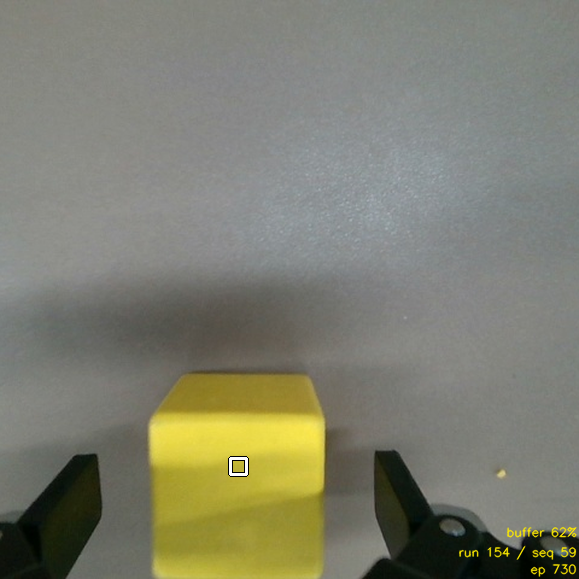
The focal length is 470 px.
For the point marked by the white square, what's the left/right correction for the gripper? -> 0.2 centimeters to the right.
